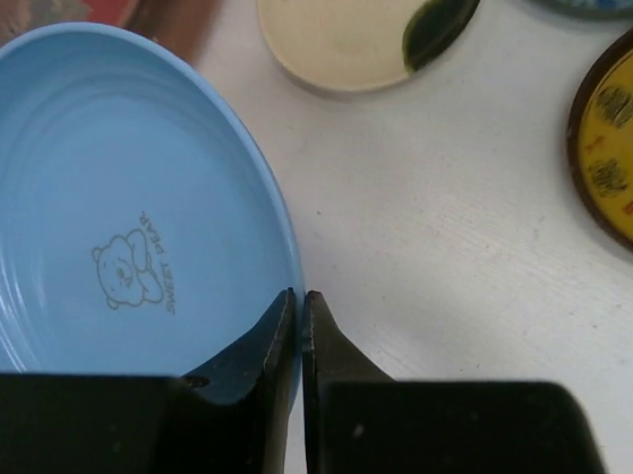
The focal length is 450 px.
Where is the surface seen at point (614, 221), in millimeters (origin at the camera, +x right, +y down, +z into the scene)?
(167, -9, 245)

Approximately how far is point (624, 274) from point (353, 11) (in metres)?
0.239

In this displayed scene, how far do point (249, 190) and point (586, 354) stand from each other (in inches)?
8.62

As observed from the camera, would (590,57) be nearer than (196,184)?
No

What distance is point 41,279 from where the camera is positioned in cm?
21.3

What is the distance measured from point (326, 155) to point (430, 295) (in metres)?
0.117

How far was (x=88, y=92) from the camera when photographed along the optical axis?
178 millimetres

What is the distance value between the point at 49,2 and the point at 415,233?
355 mm

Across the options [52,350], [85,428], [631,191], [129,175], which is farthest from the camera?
[631,191]

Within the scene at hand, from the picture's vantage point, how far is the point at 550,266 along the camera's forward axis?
261 millimetres

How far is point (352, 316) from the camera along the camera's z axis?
29.1cm

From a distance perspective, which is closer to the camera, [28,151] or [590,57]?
[28,151]

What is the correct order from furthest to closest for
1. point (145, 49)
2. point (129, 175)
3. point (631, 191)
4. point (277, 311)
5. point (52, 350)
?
point (631, 191) > point (52, 350) > point (129, 175) > point (145, 49) > point (277, 311)

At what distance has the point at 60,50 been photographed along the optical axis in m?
0.168

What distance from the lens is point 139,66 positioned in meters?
0.164

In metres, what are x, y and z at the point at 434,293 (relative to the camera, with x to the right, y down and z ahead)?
(0.074, 0.036, 0.278)

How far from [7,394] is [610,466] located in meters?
0.305

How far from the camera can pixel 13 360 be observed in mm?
216

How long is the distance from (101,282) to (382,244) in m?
0.168

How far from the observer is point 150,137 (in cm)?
17.5

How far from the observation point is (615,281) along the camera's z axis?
0.823 feet

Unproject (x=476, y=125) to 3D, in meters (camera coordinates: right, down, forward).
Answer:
(0.101, -0.071, 0.281)

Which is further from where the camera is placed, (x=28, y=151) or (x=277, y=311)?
(x=28, y=151)
